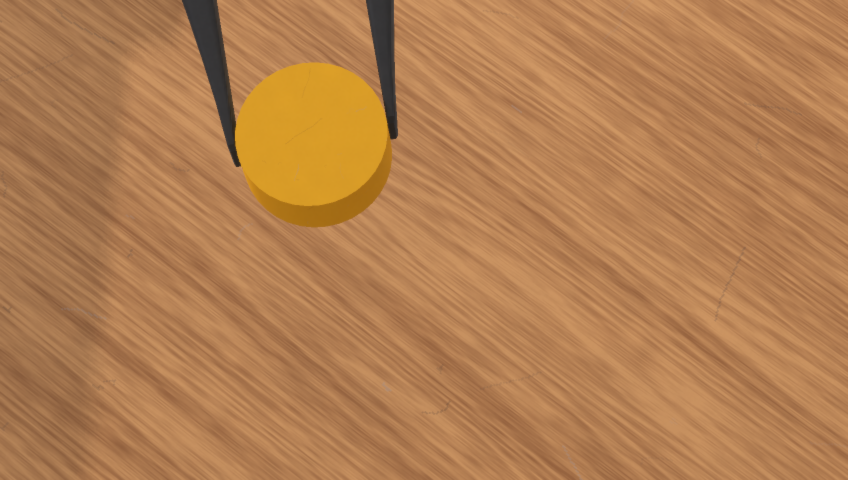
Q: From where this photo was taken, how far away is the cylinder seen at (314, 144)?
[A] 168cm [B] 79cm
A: [B] 79cm
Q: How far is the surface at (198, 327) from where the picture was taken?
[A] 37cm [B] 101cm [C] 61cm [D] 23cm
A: [B] 101cm
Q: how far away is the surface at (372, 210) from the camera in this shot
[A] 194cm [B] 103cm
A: [B] 103cm
